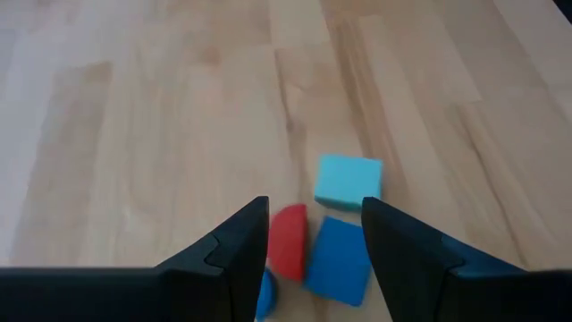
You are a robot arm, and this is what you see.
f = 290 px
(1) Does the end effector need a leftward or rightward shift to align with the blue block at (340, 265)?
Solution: Right
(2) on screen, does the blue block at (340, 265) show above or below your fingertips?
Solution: Below
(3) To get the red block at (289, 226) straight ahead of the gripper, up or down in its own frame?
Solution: Down
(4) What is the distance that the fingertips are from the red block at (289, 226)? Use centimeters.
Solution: Approx. 4.0 centimeters
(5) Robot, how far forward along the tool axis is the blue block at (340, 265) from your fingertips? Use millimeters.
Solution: Approx. 23 millimeters
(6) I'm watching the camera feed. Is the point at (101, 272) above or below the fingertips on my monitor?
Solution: Below
